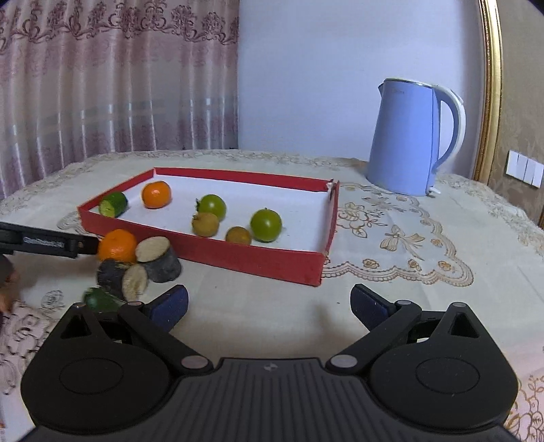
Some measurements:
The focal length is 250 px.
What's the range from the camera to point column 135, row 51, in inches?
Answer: 32.1
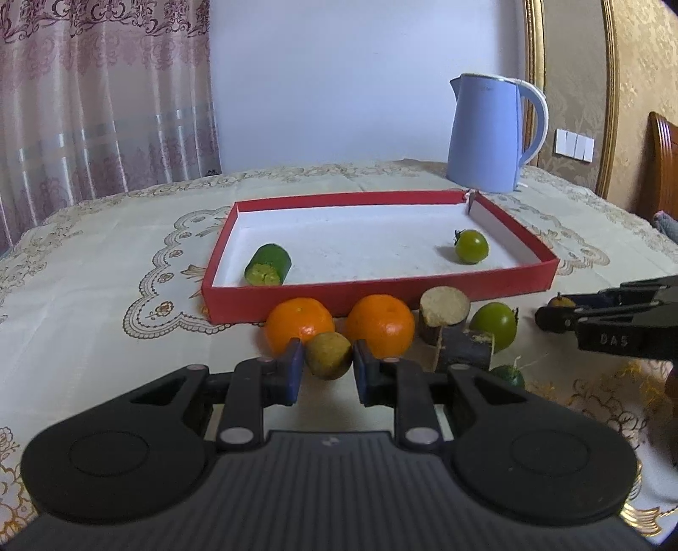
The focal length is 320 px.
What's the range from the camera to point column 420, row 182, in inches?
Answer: 22.5
